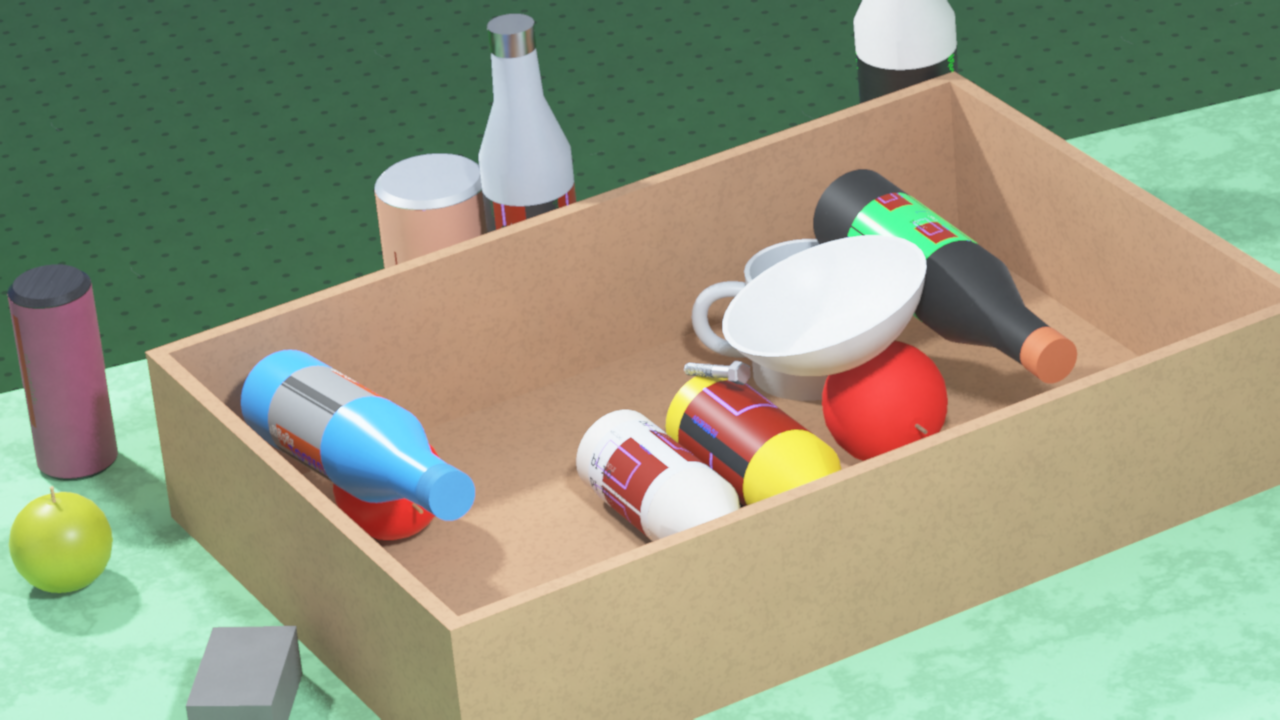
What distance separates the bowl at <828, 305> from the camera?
Approximately 3.07 meters.
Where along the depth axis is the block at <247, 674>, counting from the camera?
Approximately 2.87 meters.
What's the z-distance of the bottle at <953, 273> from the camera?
Approximately 3.02 meters.
